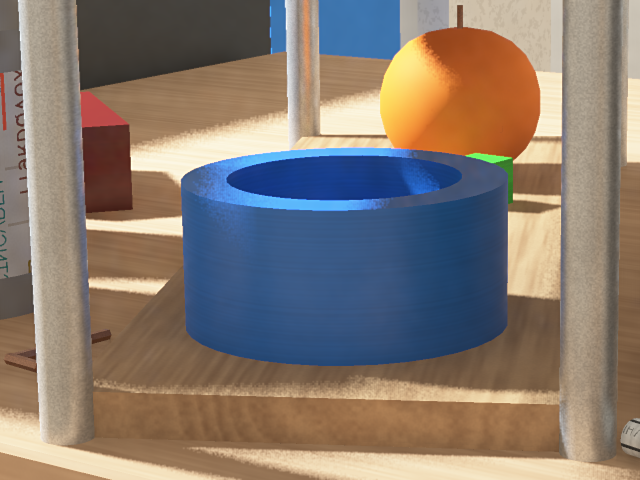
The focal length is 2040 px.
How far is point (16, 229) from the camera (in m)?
0.729
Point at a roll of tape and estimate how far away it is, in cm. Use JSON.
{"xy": [345, 255], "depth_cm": 60.8}
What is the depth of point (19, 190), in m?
0.727
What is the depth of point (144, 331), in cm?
65.9
